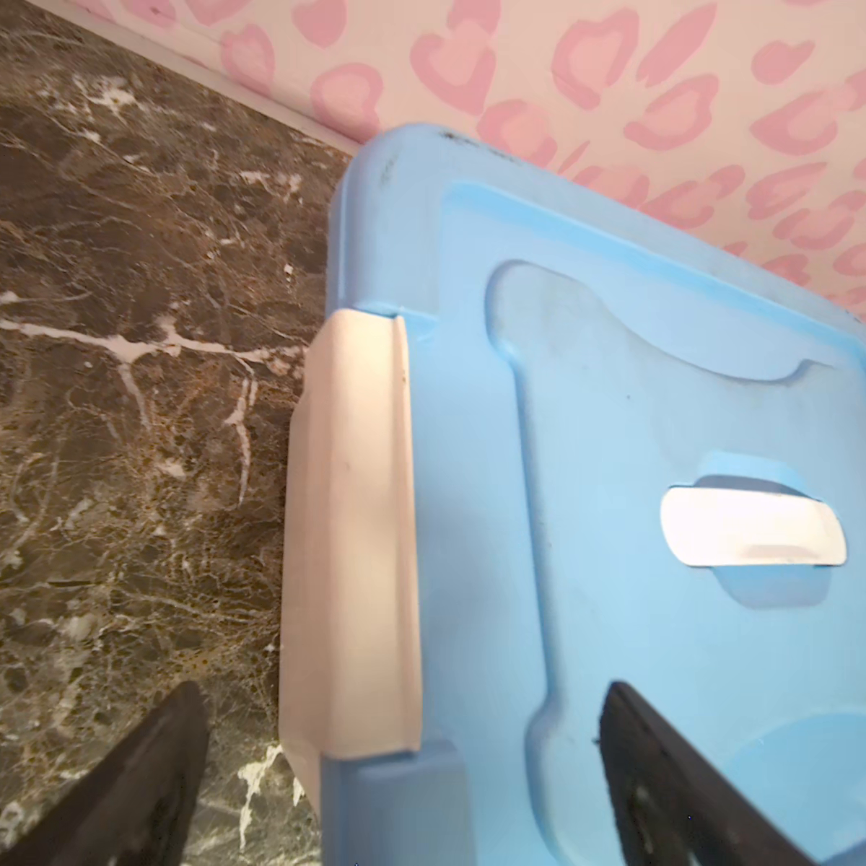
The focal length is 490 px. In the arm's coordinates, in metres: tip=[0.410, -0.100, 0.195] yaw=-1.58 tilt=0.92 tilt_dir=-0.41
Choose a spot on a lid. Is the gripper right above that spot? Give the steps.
Lid: at (641, 389)
Spot straight below the gripper: (369, 705)
Gap right in the image ≈ 0.104 m
Gap up in the image ≈ 0.089 m
Image right, in the arm's axes = (cos(yaw), sin(yaw)) = (cos(-1.58), sin(-1.58)) = (-0.009, -1.000)
Image up, in the arm's axes = (-sin(yaw), cos(yaw)) = (1.000, -0.009)
Move = gap right · image right + gap up · image up = 0.104 · (-0.009, -1.000) + 0.089 · (1.000, -0.009) = (0.088, -0.105) m
New position = tip + move = (0.410, -0.100) + (0.088, -0.105) = (0.498, -0.205) m
Length of the move = √(0.088² + (-0.105)²) = 0.137 m
Lined up (within 0.02 m)? 0.137 ≥ 0.02, so no
